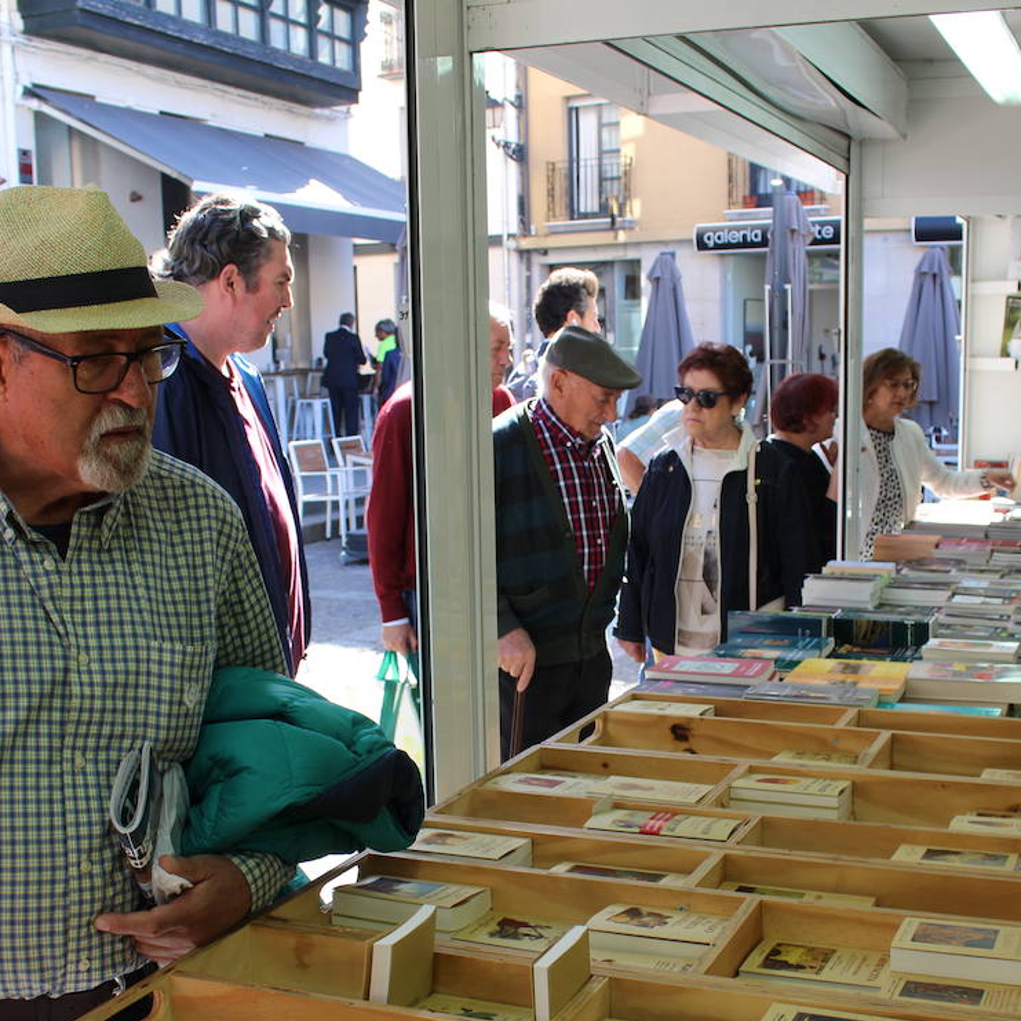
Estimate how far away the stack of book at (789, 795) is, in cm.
241.4
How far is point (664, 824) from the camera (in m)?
2.340
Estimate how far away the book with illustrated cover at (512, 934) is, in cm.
202.1
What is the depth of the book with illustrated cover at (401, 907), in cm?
201.6
